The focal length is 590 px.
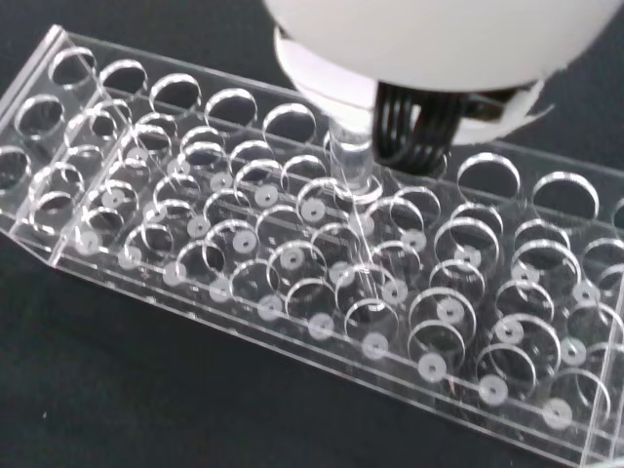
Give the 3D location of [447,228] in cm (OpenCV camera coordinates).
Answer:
(5.7, -0.3, 25.7)

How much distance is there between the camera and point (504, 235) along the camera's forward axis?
254 millimetres

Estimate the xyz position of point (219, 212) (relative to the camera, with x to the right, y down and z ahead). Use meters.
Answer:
(-0.044, -0.011, 0.278)

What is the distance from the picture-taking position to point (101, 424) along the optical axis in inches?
9.75

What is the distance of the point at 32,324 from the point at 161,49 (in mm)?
161

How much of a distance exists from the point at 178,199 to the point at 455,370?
0.485ft

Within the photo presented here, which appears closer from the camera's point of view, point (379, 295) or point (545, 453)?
point (545, 453)

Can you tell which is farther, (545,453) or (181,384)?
(181,384)

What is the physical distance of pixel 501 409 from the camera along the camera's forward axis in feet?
0.747

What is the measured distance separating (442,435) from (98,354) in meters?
0.148

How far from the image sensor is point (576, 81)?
11.25 inches

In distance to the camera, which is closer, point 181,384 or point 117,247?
point 181,384

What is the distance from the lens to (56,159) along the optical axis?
258 millimetres

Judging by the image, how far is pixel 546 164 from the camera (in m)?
0.194

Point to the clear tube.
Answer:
(353,166)

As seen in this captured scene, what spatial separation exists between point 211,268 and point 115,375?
60 mm

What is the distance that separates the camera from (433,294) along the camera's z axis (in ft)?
0.814

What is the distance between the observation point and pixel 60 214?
274mm
